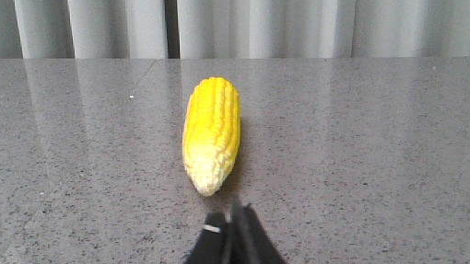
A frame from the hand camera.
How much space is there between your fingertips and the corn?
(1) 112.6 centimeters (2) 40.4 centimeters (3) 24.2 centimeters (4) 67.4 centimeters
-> (3)
